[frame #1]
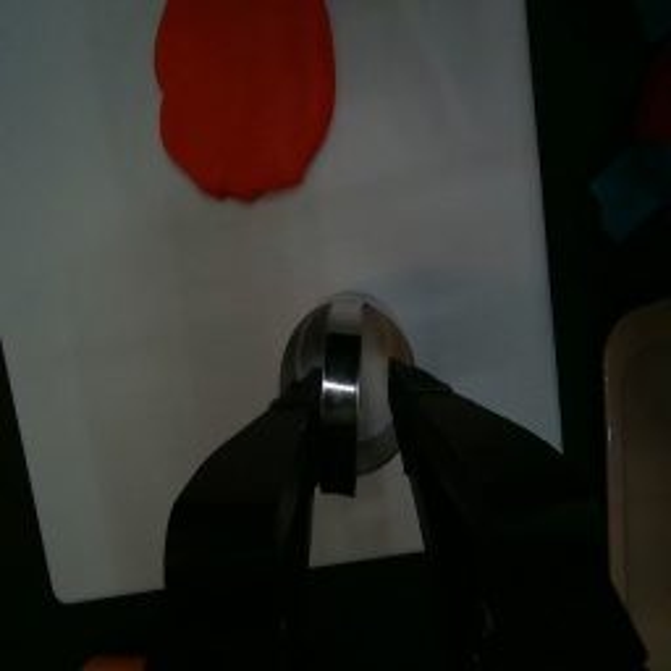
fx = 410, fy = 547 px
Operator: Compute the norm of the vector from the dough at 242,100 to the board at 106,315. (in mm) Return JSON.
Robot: {"result_mm": 105}
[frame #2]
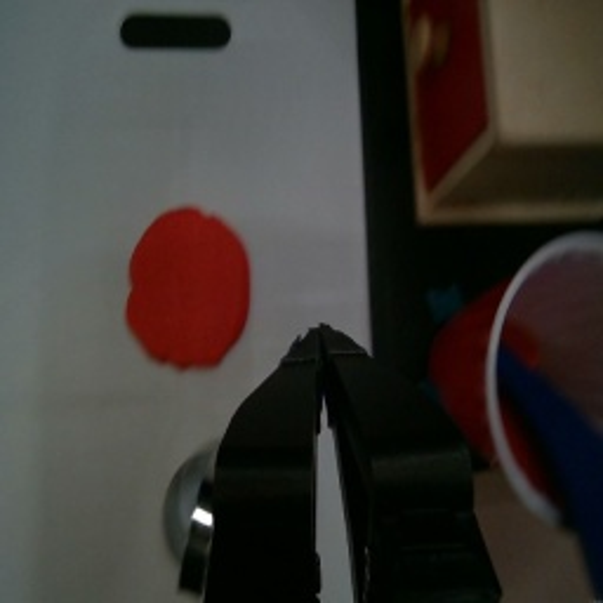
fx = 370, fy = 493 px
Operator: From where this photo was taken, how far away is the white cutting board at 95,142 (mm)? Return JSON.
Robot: {"result_mm": 258}
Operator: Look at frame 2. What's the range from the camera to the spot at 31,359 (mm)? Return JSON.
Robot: {"result_mm": 242}
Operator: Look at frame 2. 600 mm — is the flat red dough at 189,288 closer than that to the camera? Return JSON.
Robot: {"result": true}
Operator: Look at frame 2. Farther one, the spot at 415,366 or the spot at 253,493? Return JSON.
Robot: {"result": "spot at 415,366"}
